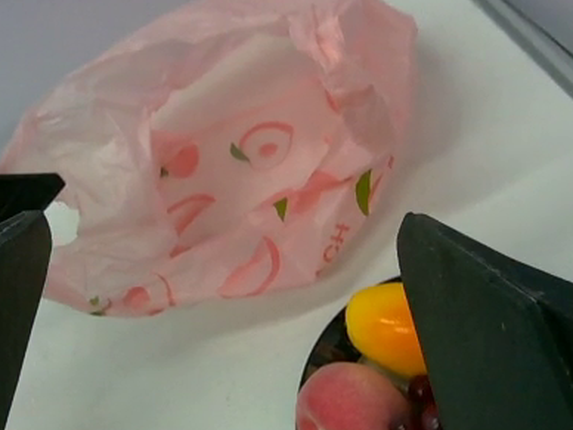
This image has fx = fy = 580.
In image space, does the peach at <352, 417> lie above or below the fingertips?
The peach at <352, 417> appears below the fingertips in the camera image.
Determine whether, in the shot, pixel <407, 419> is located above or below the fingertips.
Pixel <407, 419> appears below the fingertips in the shot.
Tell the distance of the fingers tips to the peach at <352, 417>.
The peach at <352, 417> is 28.5 cm away.
